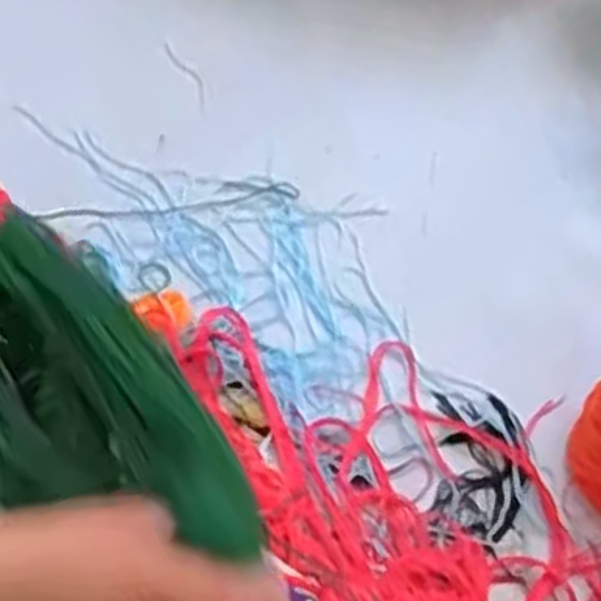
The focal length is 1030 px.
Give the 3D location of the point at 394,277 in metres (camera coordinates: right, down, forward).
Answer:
(0.060, -0.013, 0.661)

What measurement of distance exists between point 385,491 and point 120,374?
20.0 centimetres

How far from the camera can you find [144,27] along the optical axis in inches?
30.41

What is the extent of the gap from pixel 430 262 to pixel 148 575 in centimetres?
37.2

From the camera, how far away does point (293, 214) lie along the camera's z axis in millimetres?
686

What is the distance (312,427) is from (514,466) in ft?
0.397

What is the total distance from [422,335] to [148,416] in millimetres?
256

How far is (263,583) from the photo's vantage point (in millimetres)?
361

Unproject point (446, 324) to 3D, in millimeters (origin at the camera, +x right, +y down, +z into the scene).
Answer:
(91, 16, 642)

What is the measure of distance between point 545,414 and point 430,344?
0.269ft

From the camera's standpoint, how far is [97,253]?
26.16 inches

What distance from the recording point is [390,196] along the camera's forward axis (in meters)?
0.696

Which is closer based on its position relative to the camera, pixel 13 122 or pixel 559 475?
pixel 559 475

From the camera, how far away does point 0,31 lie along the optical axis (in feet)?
2.550

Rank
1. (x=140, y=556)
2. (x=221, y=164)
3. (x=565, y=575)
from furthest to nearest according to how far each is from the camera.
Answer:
(x=221, y=164) > (x=565, y=575) > (x=140, y=556)

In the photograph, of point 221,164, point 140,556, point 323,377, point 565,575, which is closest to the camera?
point 140,556

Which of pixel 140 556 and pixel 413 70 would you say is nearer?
pixel 140 556

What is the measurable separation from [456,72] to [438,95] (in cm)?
2.3

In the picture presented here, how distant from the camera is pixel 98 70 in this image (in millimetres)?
745

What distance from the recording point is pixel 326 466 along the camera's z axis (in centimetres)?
58.7

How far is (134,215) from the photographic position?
68.8 cm

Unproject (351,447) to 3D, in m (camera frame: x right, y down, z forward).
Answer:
(0.030, 0.086, 0.597)
